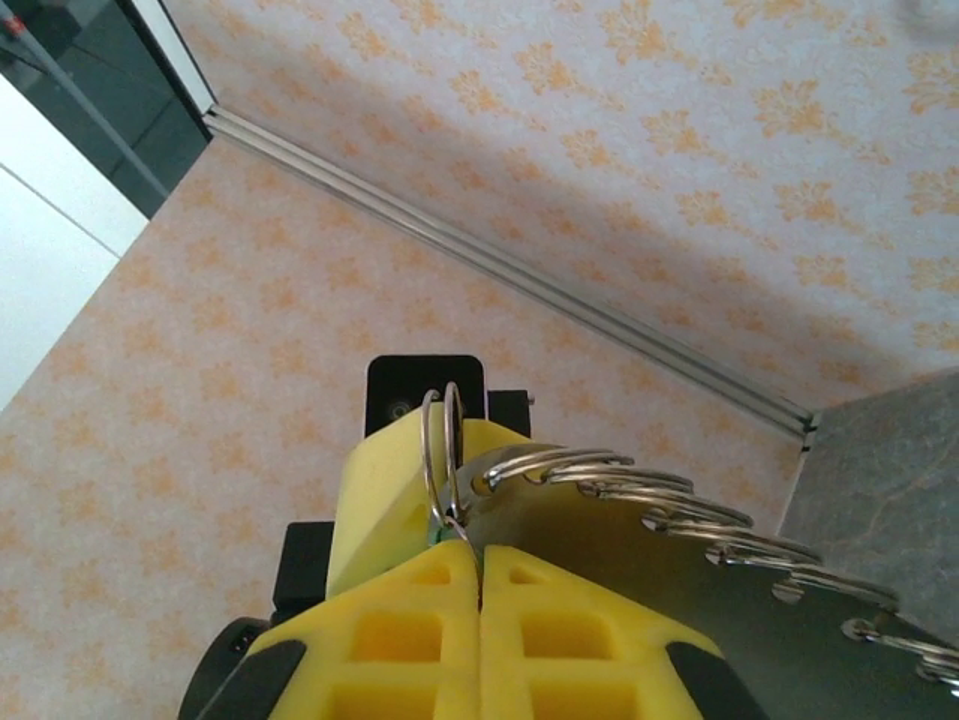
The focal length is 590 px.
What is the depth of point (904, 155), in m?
0.40
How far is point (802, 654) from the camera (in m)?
0.12
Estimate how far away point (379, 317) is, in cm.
81.5
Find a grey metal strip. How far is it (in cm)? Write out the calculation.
Position in the image: (438, 233)
Edge pixels: (210, 112), (806, 425)
Apparent span = √((806 - 210)² + (425 - 112)²) = 673 px
True span ≈ 95.3 cm
Depth = focal length × true span / apparent span = 590 × 95.3 / 673 = 83.5 cm
